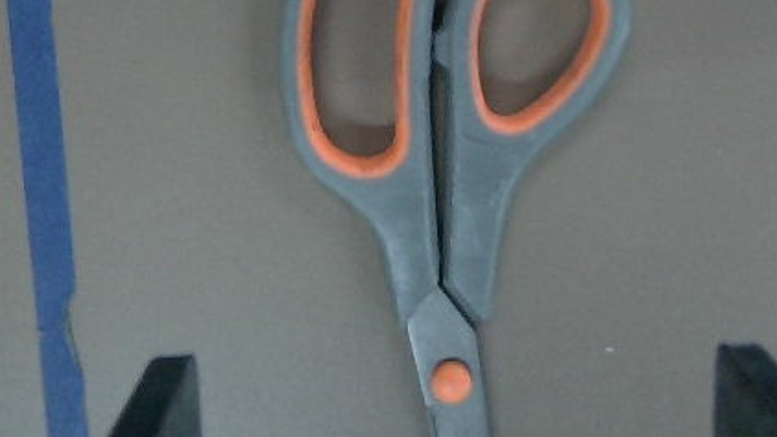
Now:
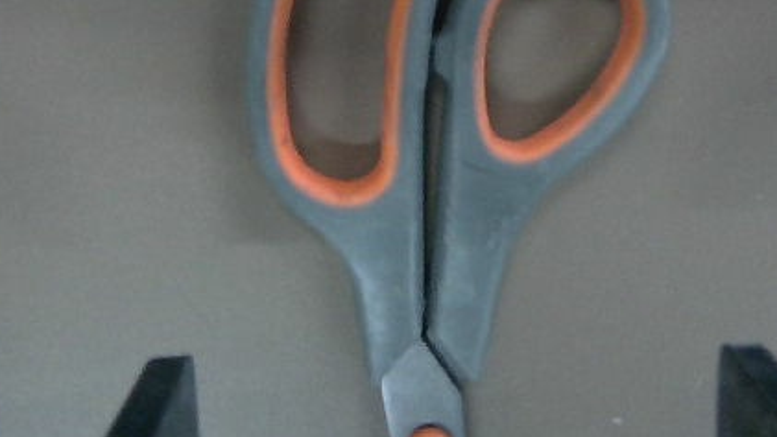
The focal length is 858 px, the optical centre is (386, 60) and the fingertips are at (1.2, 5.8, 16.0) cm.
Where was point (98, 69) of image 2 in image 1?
[154, 75]
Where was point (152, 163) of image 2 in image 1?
[204, 151]
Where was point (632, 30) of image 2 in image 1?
[599, 18]
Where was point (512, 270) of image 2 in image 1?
[511, 224]
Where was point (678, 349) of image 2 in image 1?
[657, 287]
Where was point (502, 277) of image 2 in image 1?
[504, 230]
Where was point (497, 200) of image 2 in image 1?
[494, 165]
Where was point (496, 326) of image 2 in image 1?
[501, 272]
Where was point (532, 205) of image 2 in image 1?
[524, 168]
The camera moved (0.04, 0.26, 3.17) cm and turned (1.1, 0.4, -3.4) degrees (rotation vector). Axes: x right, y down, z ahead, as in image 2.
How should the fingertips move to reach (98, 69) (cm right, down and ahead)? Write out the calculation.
Same point in image 1: (154, 75)
Lens distortion: small
With the camera's turn undone = (154, 75) rotated by (-1.1, -0.4, 3.4) degrees = (147, 78)
Shift in x = 147 − 98 = 49 px
Pixels from centre = 147 − 386 = -239 px
Depth = (focal length × move right − pixels from centre × move ahead) / shift = (858 × 0.04 − (-239) × 3.17) / 49 = (34.32 − (-757.63)) / 49 = 791.95 / 49 = 16.2 cm
Right of the camera = (x − centre x) × depth / focal length = (98 − 386) × 16.2 / 858 = -5.4 cm
Down from the camera = (y − centre y) × depth / focal length = (69 − 60) × 16.2 / 858 = 0.2 cm
From the fingertips = (right, down, depth) − fingertips = (-5.4, 0.2, 16.2) − (1.2, 5.8, 16.0) = (-6.6, -5.6, 0.2) cm
Between the fingers? no
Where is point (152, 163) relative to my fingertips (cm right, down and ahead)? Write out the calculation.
Same point in image 1: (204, 151)
Lens distortion: small
With the camera's turn undone = (204, 151) rotated by (-1.1, -0.4, 3.4) degrees = (192, 157)
Shift in x = 192 − 152 = 40 px
Pixels from centre = 192 − 386 = -194 px
Depth = (focal length × move right − pixels from centre × move ahead) / shift = (858 × 0.04 − (-194) × 3.17) / 40 = (34.32 − (-614.98)) / 40 = 649.3 / 40 = 16.2 cm
Right of the camera = (x − centre x) × depth / focal length = (152 − 386) × 16.2 / 858 = -4.4 cm
Down from the camera = (y − centre y) × depth / focal length = (163 − 60) × 16.2 / 858 = 1.9 cm
From the fingertips = (right, down, depth) − fingertips = (-4.4, 1.9, 16.2) − (1.2, 5.8, 16.0) = (-5.6, -3.9, 0.2) cm
Between the fingers? no
